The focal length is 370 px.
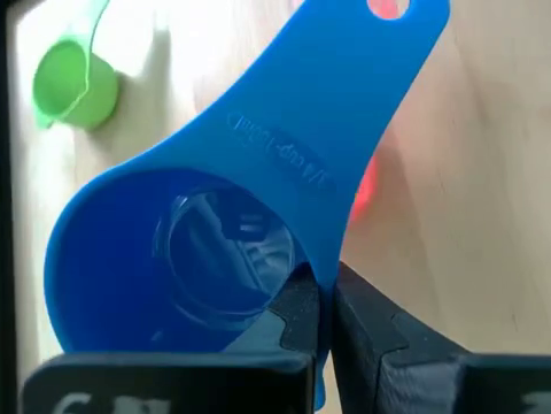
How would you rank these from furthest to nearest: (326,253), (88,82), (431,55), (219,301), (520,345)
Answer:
1. (88,82)
2. (431,55)
3. (520,345)
4. (219,301)
5. (326,253)

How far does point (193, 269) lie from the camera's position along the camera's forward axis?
0.410 ft

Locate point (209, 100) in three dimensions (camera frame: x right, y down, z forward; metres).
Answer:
(-0.052, -0.083, 0.294)

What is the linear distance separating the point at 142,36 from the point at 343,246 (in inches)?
10.41

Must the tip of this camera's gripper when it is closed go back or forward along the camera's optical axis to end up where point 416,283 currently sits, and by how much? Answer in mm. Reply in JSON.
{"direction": "forward", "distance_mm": 99}

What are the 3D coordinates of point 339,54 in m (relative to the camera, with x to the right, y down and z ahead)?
(0.015, -0.036, 0.088)

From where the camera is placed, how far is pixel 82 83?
0.335 metres

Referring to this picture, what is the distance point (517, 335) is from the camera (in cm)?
18.3

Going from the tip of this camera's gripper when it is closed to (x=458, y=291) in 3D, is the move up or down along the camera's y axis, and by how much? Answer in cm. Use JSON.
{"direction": "down", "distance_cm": 2.6}

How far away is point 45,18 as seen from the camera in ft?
1.349

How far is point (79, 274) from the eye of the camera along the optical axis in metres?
0.106

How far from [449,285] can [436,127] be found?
0.091 metres

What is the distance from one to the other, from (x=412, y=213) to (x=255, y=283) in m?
0.128

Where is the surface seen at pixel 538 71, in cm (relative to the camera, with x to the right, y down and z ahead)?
(14.1, -7.2, 19.3)

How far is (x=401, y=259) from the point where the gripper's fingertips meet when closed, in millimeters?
121

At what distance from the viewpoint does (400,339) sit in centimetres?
6.2

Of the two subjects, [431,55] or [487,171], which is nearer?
[487,171]

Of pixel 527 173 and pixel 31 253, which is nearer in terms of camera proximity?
pixel 527 173

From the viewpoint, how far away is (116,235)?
0.368 feet

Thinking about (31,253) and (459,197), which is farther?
(31,253)

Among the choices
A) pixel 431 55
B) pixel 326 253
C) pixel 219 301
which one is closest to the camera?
pixel 326 253

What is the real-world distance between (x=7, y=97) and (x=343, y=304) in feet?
1.585

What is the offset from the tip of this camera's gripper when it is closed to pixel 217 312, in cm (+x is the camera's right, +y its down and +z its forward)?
(-3.2, 1.5, 1.5)

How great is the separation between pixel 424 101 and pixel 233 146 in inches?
6.71

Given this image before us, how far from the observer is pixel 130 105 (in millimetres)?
334

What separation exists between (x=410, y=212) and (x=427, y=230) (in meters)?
0.014

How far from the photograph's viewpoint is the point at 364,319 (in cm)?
7.0
